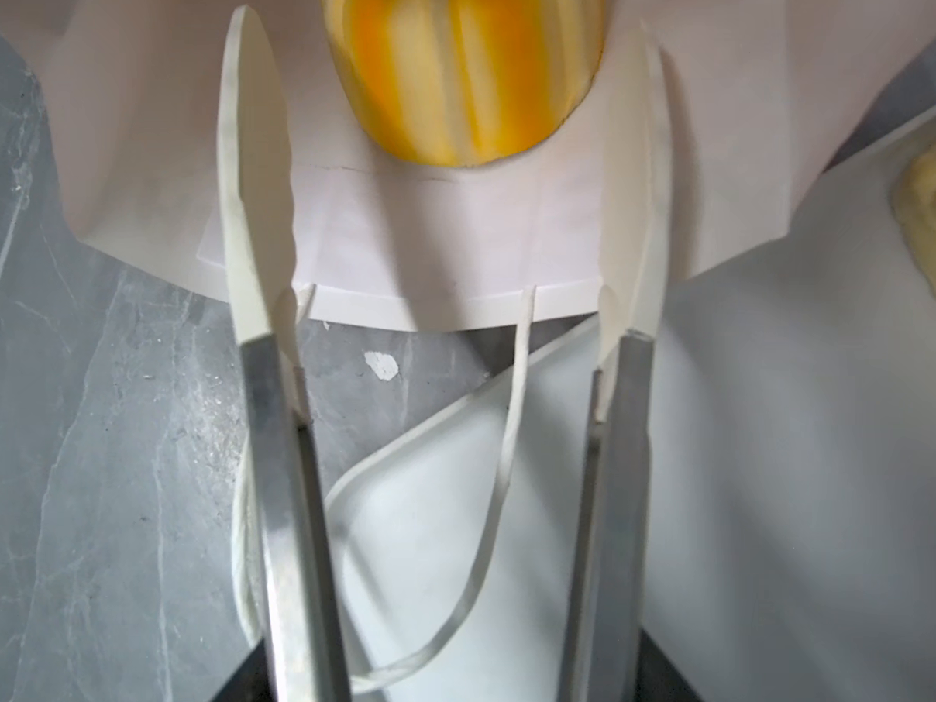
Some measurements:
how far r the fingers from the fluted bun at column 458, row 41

129 millimeters from the fingertips.

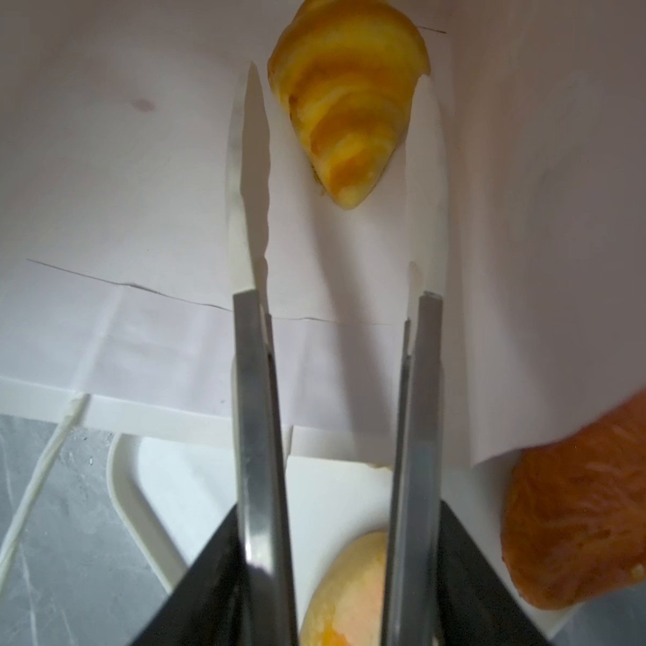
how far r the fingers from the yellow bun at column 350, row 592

101 millimeters from the fingertips.

